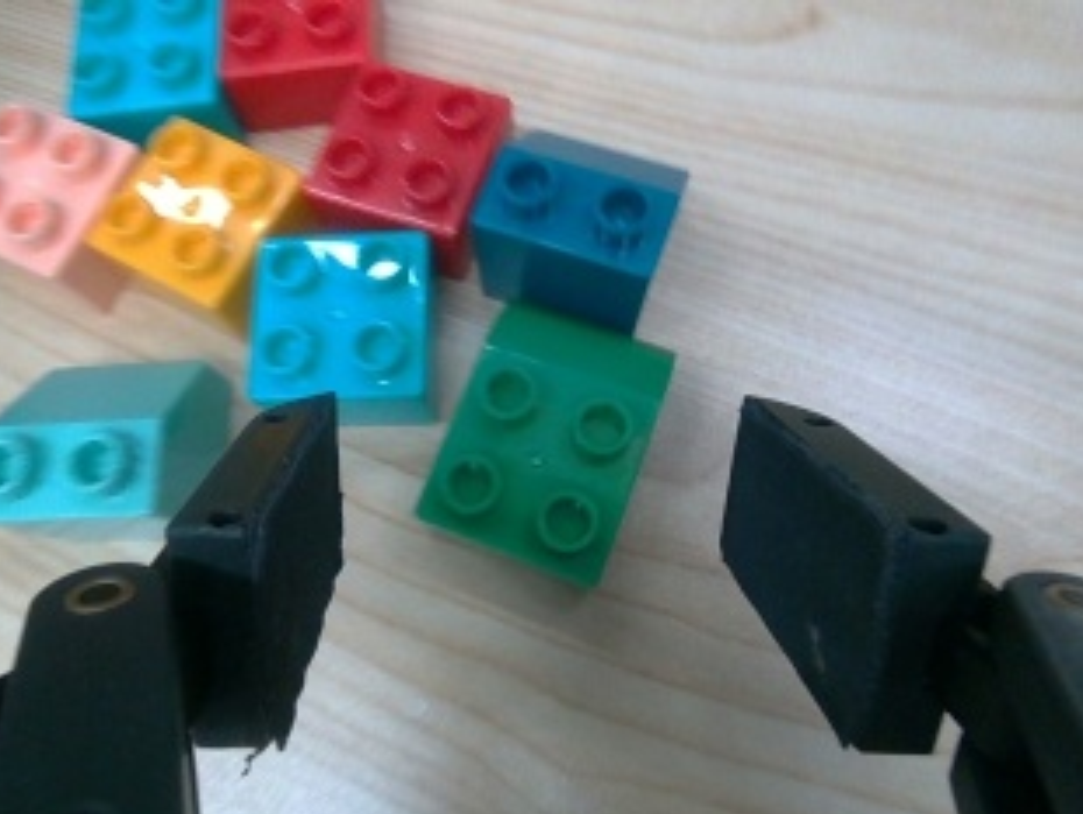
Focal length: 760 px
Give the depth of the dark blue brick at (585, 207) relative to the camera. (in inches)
Depth: 5.0 inches.
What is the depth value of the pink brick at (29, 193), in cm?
Around 14.6 centimetres.
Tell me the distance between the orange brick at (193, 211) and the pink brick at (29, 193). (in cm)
I'd say 3.3 centimetres.
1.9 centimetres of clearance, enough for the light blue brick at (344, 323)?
no
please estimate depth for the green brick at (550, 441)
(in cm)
Around 12.6 centimetres.
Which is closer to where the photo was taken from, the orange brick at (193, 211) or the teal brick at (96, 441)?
The closer one is the teal brick.
